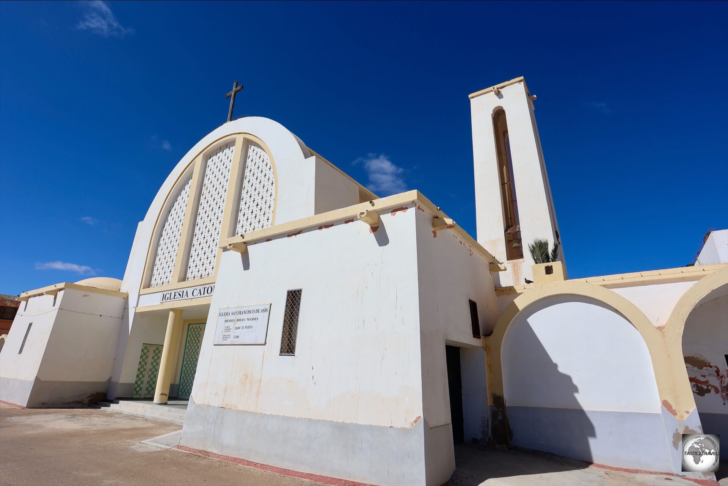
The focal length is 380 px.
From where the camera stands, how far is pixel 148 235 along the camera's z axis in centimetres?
1295

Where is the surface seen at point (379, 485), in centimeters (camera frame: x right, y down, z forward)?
(19, 298, 467)

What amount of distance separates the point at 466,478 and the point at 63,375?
11.9 m

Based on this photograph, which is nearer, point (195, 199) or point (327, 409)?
point (327, 409)

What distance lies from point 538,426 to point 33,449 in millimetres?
8357

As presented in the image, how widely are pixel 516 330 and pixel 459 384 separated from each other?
147 centimetres

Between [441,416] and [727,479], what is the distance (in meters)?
4.22

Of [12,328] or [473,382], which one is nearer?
[473,382]

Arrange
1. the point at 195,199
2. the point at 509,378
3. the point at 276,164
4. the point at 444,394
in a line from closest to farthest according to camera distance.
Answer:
the point at 444,394
the point at 509,378
the point at 276,164
the point at 195,199

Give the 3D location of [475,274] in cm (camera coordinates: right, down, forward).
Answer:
(219, 62, 744)

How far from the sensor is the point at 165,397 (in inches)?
418

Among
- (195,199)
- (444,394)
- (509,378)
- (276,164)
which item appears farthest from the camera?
(195,199)

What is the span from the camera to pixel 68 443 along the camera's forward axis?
6.70 m

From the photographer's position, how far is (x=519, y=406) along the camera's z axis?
6.70 m

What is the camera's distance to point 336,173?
32.0 feet

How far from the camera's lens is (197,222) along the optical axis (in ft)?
38.7

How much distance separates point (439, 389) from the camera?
5.11m

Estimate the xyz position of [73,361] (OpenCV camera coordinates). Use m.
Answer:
(-8.72, 3.56, 11.41)

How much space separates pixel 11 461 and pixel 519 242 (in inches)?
486

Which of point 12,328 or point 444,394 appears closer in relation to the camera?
point 444,394

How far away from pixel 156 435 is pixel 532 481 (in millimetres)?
7033

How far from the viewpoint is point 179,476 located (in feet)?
16.8

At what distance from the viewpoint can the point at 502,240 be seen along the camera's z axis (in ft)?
38.9
